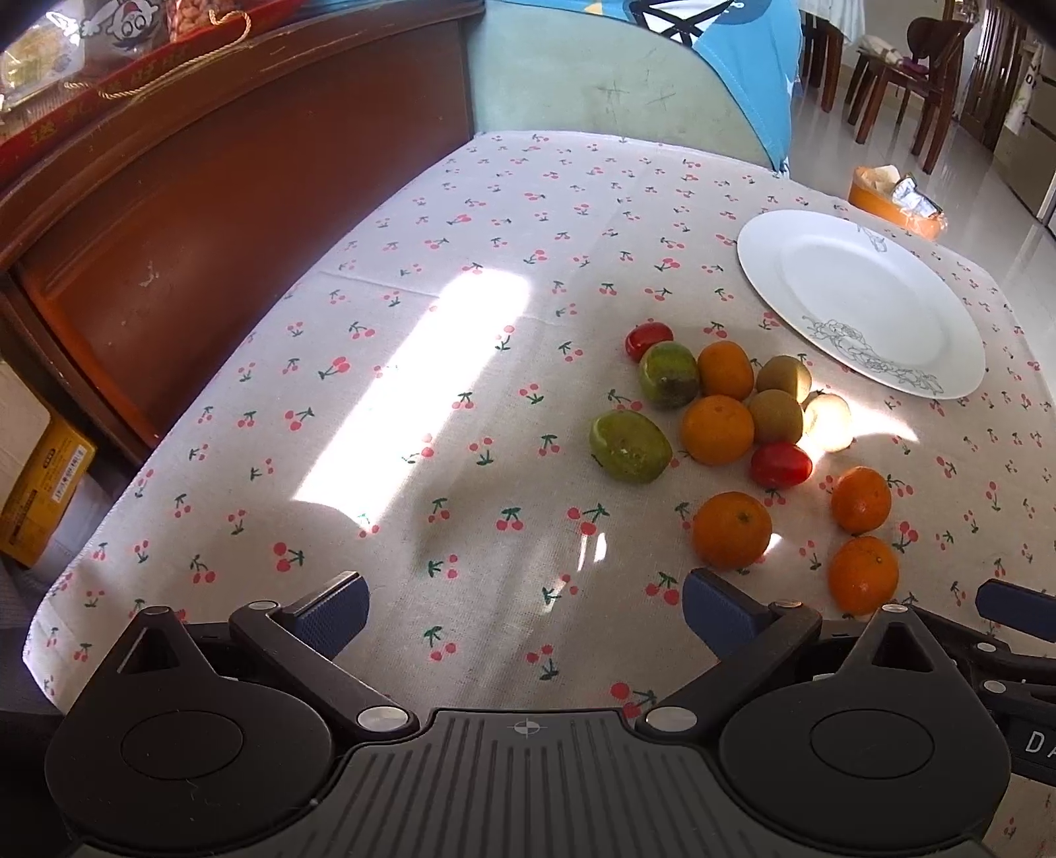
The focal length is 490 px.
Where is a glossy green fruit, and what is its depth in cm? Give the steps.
Location: (628, 445)
Opposite edges: (599, 416), (659, 476)
Span in the image = sqrt((659 - 599)^2 + (476 - 416)^2) = 85 px
Physical span: about 3.5 cm
Distance = focal length * physical span / span in the image = 490 * 3.5 / 85 = 20.2 cm
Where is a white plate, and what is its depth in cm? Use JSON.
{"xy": [852, 290], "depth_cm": 28.4}
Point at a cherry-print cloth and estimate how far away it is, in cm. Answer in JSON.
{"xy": [397, 424], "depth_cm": 23.2}
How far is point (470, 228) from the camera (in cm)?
32.5
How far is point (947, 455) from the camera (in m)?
0.210
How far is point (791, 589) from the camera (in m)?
0.181
